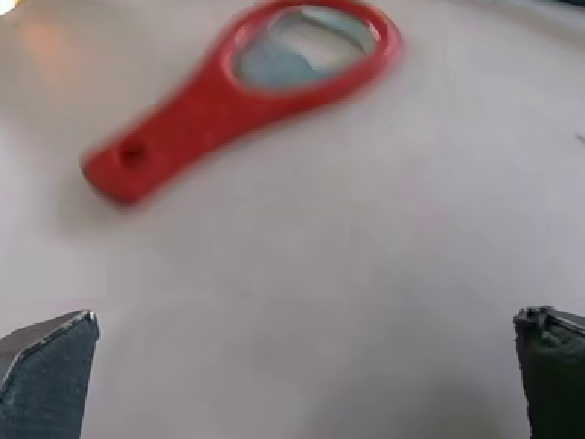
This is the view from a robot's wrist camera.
Q1. Would pixel 153,304 be farther from the viewpoint than the opener at 244,87? Answer yes or no. Don't guess: give unknown if it isn't shown.
A1. No

